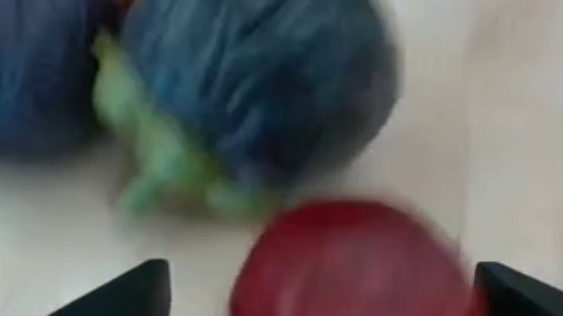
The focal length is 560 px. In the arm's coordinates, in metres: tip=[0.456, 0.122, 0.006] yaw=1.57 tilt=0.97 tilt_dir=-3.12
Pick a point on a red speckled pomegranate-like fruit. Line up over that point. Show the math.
Red speckled pomegranate-like fruit: at (356, 306)
Going straight down, the gripper lands at: (325, 284)
Gap right in the image ≈ 0.002 m
Gap up in the image ≈ -0.018 m
Image right, in the arm's axes = (cos(yaw), sin(yaw)) = (cos(1.57), sin(1.57)) = (0.001, 1.000)
Image up, in the arm's axes = (-sin(yaw), cos(yaw)) = (-1.000, 0.001)
Move = gap right × image right + gap up × image up = 0.002 × (0.001, 1.000) + (-0.018) × (-1.000, 0.001) = (0.018, 0.002) m
New position = tip + move = (0.456, 0.122) + (0.018, 0.002) = (0.474, 0.124) m
Distance to move = √(0.018² + 0.002²) = 0.018 m
Lined up to begin with (within 0.02 m)? 0.018 < 0.02, so yes
